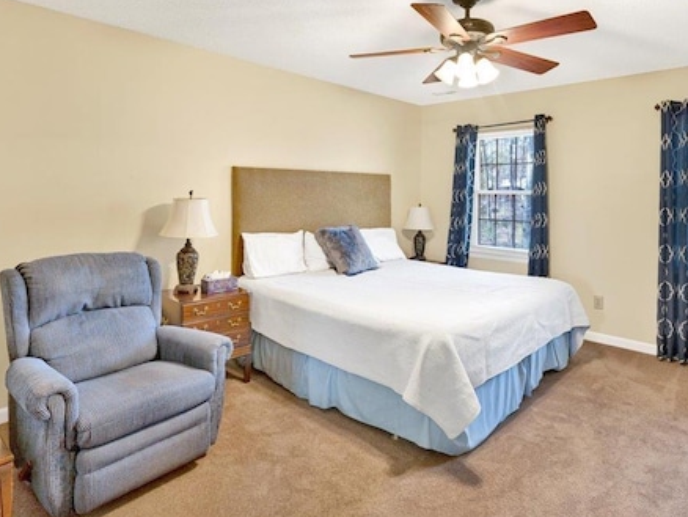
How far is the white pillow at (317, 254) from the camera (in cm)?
410.2
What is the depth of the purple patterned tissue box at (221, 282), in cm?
328.5
